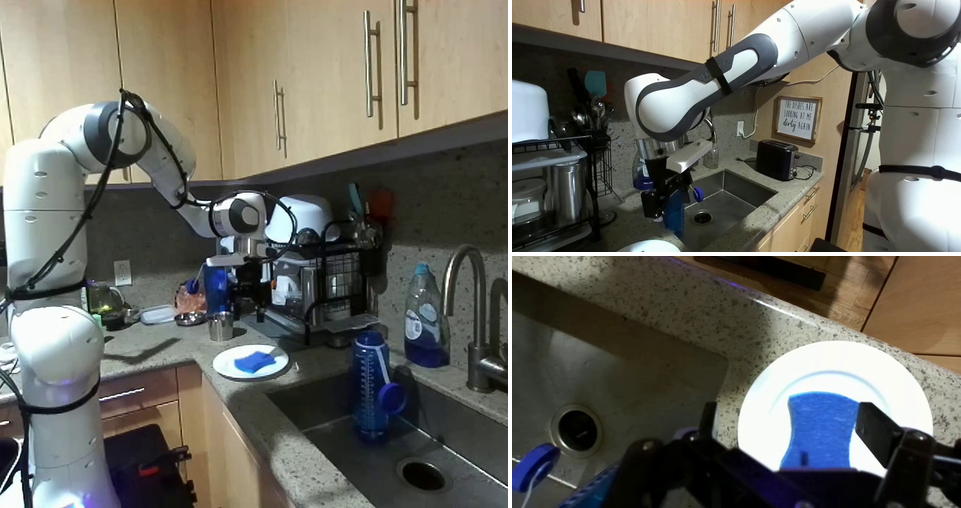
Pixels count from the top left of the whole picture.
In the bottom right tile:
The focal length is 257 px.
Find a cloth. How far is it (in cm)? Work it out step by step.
Pixel: (822, 427)
Endpoints: (791, 428), (851, 435)
Size in pixels = sqrt((851 - 791)^2 + (435 - 428)^2) = 60 px
True size ≈ 6.9 cm
Depth = focal length * true size / size in pixels = 257 * 6.9 / 60 = 29.6 cm
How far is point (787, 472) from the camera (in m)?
0.10
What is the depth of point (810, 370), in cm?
29.8
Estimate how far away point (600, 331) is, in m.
0.49
